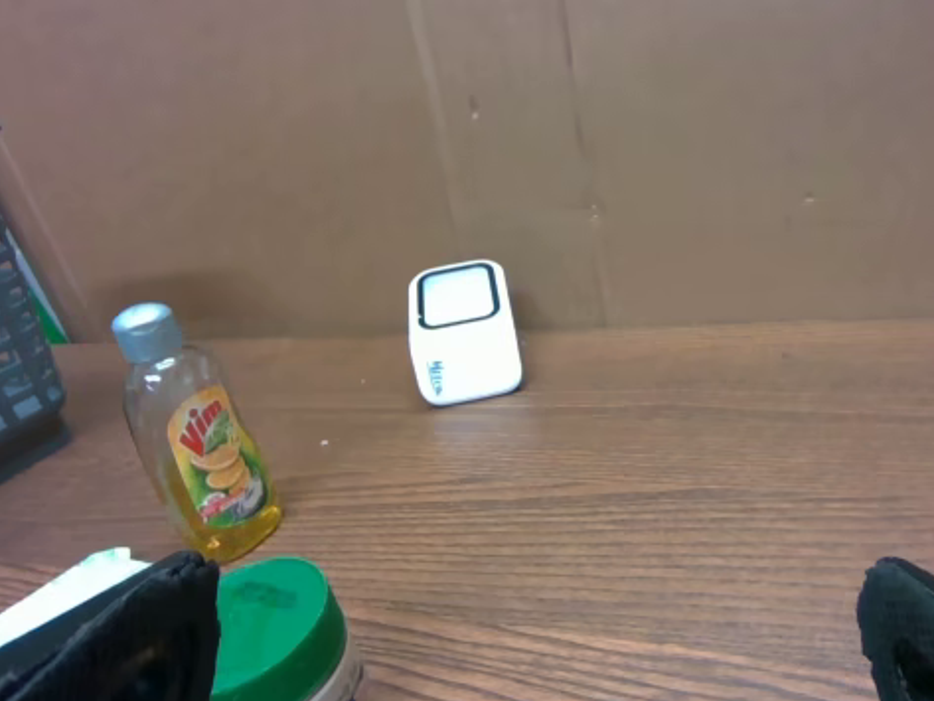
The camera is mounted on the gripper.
Q: With y growing downward, would a filter keeping objects whose y is greater than the y of the bottle at (194, 443) keep the green-lidded jar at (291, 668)?
1. no
2. yes
A: 2
Q: Suppose the image is cut in two down the middle and only the left piece is saved. Is the green-lidded jar in the saved piece?
1. no
2. yes
A: 2
Q: If you crop this photo from the bottom edge upward, is the bottle at (194, 443) the last of the two to be cut away, compared with the green-lidded jar?
1. yes
2. no
A: 1
